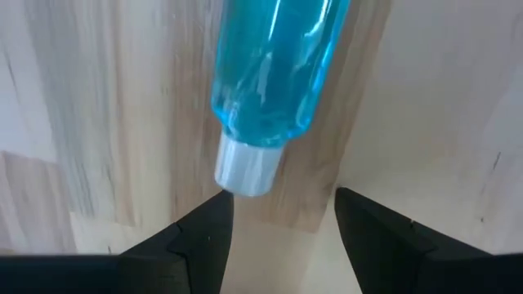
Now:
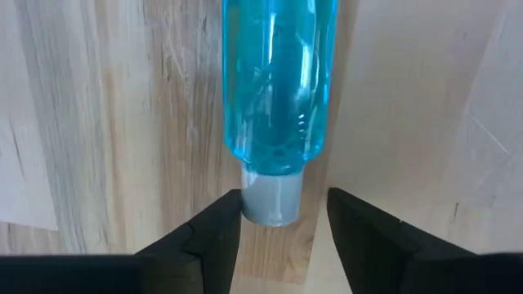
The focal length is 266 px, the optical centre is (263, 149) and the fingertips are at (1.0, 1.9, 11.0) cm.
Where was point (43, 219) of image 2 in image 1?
[43, 151]
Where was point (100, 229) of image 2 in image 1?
[103, 167]
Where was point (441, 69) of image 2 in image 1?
out of view
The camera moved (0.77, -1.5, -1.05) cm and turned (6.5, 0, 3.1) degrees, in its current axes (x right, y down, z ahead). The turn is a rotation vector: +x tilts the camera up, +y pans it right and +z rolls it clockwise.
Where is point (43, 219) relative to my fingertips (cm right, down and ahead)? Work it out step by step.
In image 1: (43, 151)
Lens distortion: small
Corrected for the turn = (43, 151) rotated by (-6.5, 0, -3.1) degrees = (42, 193)
Shift in y = 193 - 219 = -26 px
Pixels from centre = 193 - 149 = 44 px
Depth = (focal length * move down - pixels from centre * move ahead) / shift = (266 * (-1.5) - 44 * (-1.05)) / (-26) = (-399 - (-46.2)) / (-26) = -352.8 / (-26) = 13.6 cm
Right of the camera ≈ -11.4 cm
Down from the camera ≈ 3.6 cm
From the fingertips = (right, down, depth) - fingertips = (-11.4, 3.6, 13.6) - (1.0, 1.9, 11.0) = (-12.4, 1.7, 2.6) cm
Between the fingers? no
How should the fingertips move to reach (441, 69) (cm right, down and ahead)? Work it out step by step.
In image 1: out of view, so can't triangulate
Depth ≈ 9.1 cm
Right of the camera = (x - centre x) * depth / focal length = (441 - 263) * 9.1 / 266 = 6.1 cm
Down from the camera = (y - centre y) * depth / focal length = (69 - 149) * 9.1 / 266 = -2.7 cm
From the fingertips = (right, down, depth) - fingertips = (6.1, -2.7, 9.1) - (1.0, 1.9, 11.0) = (5.1, -4.6, -1.9) cm
Between the fingers? no
